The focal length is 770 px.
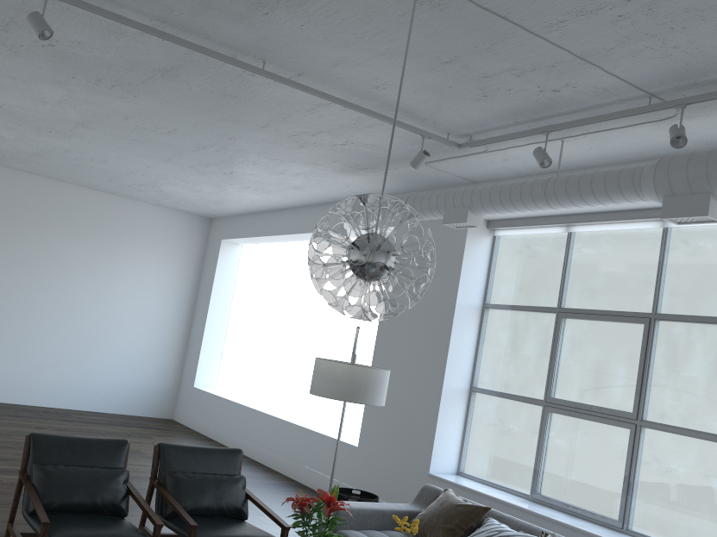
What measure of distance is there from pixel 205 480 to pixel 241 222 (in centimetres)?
651

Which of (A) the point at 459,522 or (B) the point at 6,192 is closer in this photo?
(A) the point at 459,522

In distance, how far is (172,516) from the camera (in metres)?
5.00

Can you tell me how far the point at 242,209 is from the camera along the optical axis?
10737 millimetres

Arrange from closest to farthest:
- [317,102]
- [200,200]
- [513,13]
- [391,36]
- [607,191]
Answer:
1. [513,13]
2. [391,36]
3. [607,191]
4. [317,102]
5. [200,200]

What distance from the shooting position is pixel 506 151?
582 centimetres

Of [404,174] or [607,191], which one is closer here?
[607,191]

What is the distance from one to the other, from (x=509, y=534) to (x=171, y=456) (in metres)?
2.32

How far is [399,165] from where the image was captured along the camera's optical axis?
6.80m

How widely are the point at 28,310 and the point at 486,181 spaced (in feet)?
23.5

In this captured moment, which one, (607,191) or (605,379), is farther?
(605,379)

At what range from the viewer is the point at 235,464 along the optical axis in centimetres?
549

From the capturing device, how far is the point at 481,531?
15.1ft

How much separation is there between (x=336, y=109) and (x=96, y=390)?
296 inches

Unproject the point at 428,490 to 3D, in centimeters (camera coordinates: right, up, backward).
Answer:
(50, -158, -544)

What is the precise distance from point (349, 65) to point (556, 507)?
3.68 metres

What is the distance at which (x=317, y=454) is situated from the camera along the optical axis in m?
8.30

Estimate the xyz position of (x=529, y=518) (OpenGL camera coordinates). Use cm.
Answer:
(127, -187, -568)

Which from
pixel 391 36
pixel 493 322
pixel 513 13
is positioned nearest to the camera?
pixel 513 13

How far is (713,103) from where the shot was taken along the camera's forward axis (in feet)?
14.0

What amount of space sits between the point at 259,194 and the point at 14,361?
4.45m

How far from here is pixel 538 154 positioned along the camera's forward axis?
4.91m

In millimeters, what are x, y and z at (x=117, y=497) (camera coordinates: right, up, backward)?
(-1508, -1438, -4785)
